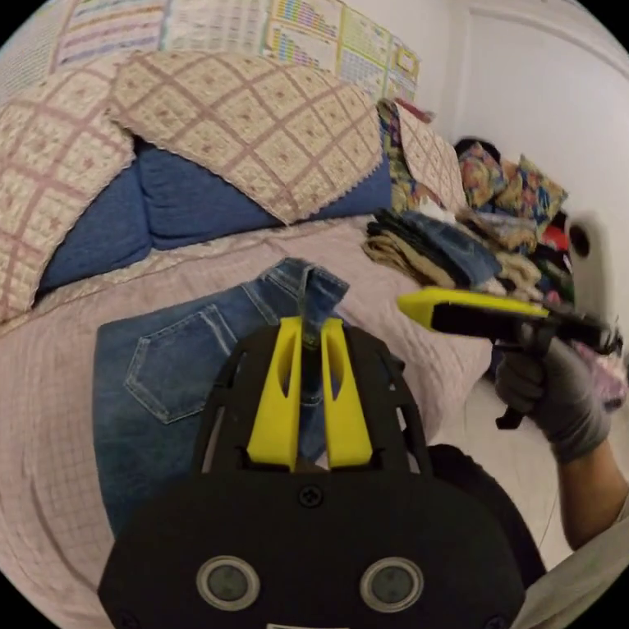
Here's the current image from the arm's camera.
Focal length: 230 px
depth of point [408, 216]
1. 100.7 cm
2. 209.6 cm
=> 1
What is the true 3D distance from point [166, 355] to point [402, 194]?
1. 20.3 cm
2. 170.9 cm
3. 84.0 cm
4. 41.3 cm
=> 2
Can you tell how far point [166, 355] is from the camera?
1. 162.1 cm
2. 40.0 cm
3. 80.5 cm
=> 2
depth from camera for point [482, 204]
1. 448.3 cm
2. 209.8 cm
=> 2
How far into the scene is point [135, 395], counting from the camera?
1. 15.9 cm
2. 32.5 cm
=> 2
